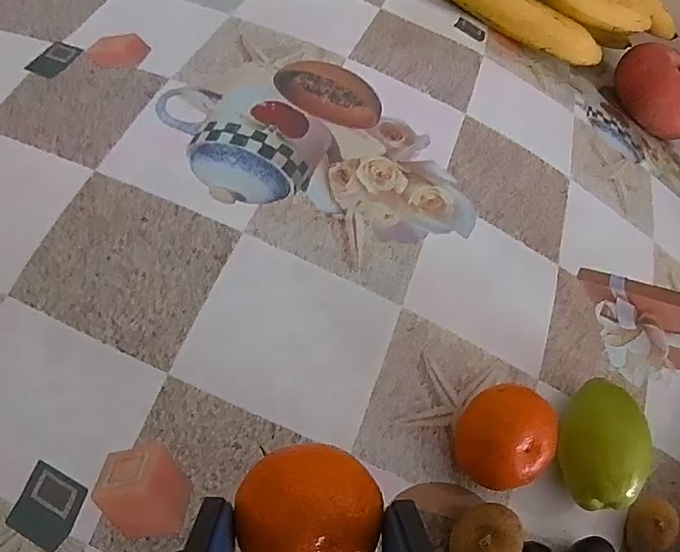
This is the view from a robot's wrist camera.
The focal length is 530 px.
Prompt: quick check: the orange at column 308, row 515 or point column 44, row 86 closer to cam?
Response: the orange at column 308, row 515

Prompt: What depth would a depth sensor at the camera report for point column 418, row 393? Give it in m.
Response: approx. 0.187 meters

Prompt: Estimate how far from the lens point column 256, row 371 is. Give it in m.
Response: approx. 0.174 meters

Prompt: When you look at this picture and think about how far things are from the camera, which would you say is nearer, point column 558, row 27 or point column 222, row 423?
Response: point column 222, row 423

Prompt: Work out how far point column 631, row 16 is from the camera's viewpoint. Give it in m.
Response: approx. 0.297 meters

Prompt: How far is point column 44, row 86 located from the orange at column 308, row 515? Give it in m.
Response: approx. 0.218 meters

